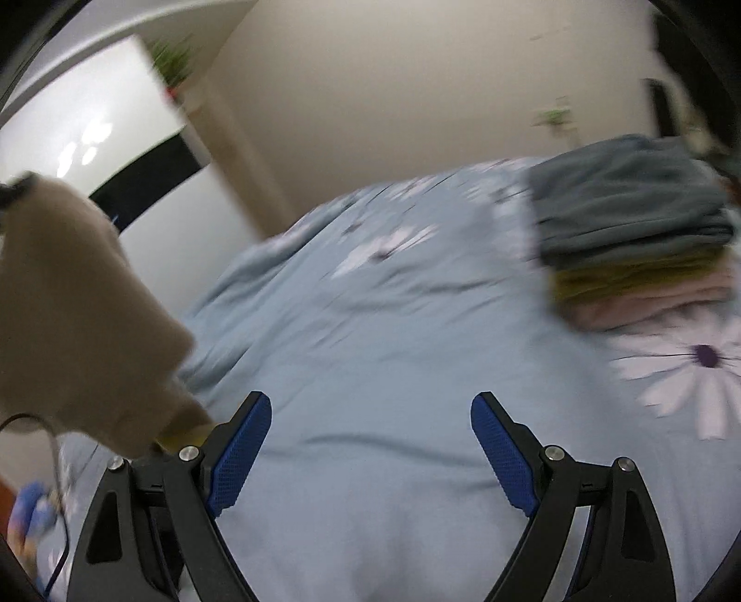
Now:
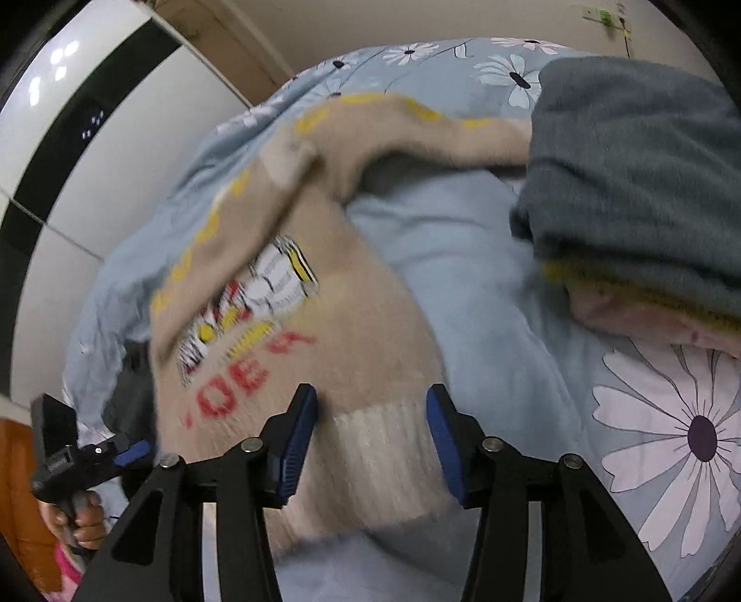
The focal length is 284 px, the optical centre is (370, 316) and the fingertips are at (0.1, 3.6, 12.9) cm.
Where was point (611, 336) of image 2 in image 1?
[610, 330]
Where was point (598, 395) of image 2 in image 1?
[614, 365]
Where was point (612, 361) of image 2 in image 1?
[616, 342]
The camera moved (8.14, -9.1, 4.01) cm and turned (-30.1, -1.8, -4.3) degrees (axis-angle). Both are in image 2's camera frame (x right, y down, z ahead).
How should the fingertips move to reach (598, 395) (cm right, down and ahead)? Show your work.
Same point in image 1: (614, 365)
Lens distortion: large, but it mostly cancels out here
Without the rotation = (614, 365) rotated by (30.1, 1.8, 4.3) degrees = (640, 231)
Shift in y = 231 − 395 = -164 px
Pixels from centre = 231 − 316 = -85 px
Depth = (focal length × move down − pixels from centre × move ahead) / shift = (284 × (-9.1) − (-85) × 4.01) / (-164) = (-2584.4 − (-340.85)) / (-164) = -2243.55 / (-164) = 13.7 cm
Right of the camera ≈ 15.0 cm
Down from the camera ≈ 5.2 cm
Offset = (right, down, depth) − fingertips = (15.0, 5.2, 13.7) − (0.1, 3.6, 12.9) = (14.9, 1.6, 0.8) cm
Between the fingers? no
